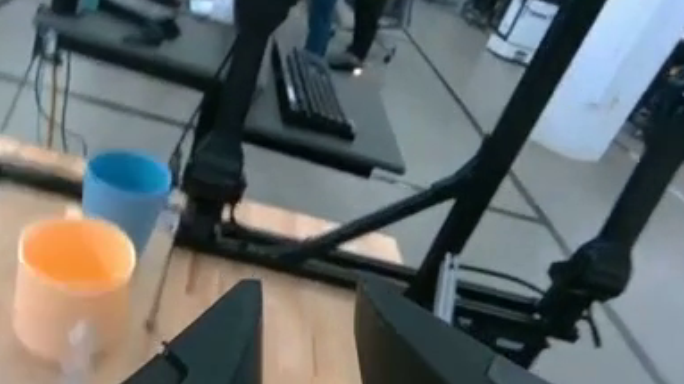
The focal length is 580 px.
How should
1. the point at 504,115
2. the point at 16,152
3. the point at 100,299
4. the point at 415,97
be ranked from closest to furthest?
the point at 100,299 < the point at 504,115 < the point at 16,152 < the point at 415,97

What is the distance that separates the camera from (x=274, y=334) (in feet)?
2.486

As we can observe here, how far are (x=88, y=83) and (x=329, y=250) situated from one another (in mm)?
2435

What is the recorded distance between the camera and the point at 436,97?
432.9 cm

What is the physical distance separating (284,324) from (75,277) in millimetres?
385

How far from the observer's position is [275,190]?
243.0cm

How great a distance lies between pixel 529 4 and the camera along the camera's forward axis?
5.074 m

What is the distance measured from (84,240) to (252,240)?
444 millimetres

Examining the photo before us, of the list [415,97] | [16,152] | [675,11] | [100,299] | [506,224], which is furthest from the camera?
[415,97]

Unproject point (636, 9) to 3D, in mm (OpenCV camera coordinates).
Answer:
(1670, -1045, 3602)

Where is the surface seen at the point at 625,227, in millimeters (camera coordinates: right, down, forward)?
(403, 52, 894)

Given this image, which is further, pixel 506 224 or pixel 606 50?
pixel 606 50

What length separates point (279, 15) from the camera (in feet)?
2.308

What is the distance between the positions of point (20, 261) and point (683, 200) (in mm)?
4873

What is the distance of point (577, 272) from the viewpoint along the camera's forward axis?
939 millimetres

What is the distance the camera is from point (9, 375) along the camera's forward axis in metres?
0.391

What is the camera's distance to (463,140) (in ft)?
12.225

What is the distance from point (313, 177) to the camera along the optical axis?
2.625 meters

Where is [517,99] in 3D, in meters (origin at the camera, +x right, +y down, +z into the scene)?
(0.204, -0.110, 0.725)

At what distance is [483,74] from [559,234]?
2.262m

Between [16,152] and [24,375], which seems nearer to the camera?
[24,375]

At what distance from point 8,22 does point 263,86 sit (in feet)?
8.992

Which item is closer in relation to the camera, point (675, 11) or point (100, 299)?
point (100, 299)
